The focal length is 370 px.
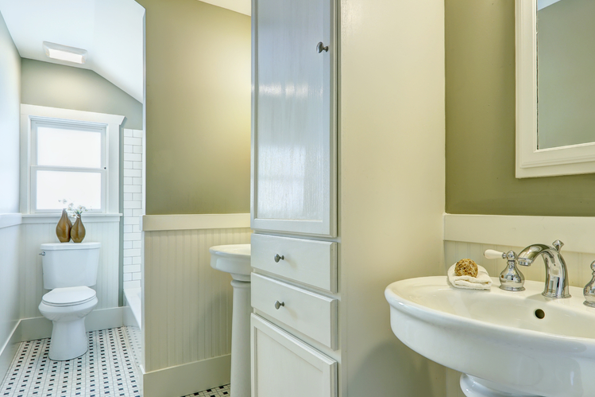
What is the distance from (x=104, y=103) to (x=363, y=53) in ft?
9.87

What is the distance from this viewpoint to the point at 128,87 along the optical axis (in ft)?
11.0

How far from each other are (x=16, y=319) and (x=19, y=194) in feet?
3.14

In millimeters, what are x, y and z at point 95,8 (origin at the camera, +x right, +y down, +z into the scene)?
(-1242, -1173, 2406)

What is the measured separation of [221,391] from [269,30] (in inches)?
77.5

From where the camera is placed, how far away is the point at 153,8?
6.98 feet

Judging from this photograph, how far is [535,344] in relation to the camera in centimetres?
57

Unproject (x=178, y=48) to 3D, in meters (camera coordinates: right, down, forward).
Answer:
(-0.67, -0.85, 2.18)

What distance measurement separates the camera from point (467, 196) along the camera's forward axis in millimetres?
1232

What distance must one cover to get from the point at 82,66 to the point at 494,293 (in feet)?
11.7

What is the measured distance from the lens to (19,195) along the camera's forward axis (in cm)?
306

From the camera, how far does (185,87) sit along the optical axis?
2.19 m

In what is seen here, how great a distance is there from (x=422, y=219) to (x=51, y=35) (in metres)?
2.92

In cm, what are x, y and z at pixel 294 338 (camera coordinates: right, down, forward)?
(-1, 47, 125)

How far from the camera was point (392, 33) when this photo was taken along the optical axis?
117 cm

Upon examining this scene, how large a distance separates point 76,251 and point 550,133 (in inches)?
127

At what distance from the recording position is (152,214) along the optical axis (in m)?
2.11

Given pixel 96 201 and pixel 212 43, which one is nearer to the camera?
pixel 212 43

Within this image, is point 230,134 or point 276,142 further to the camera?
point 230,134

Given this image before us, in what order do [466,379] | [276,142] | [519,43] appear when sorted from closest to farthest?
[466,379], [519,43], [276,142]

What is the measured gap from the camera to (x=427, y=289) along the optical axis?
993 mm

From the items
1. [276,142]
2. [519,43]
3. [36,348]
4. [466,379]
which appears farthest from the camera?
[36,348]

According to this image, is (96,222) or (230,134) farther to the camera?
(96,222)
